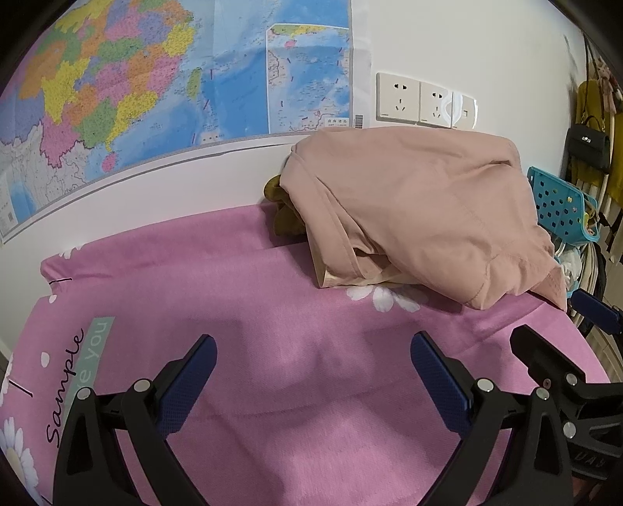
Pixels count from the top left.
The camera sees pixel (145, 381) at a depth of 0.063 meters.
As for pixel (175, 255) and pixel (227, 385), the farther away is pixel (175, 255).
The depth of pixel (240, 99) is 0.271 meters.
